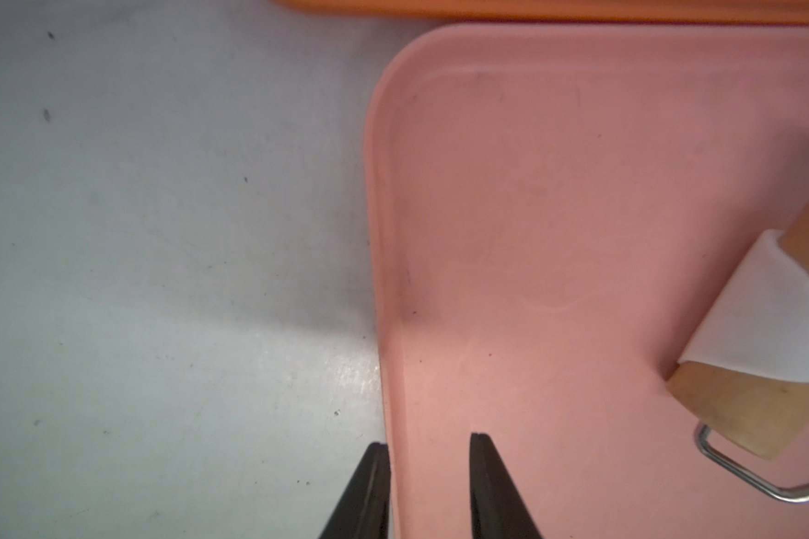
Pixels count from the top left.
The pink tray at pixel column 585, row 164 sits 0.12 m from the gripper's fingertips.
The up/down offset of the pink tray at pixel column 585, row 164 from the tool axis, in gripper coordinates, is 0.07 m up.
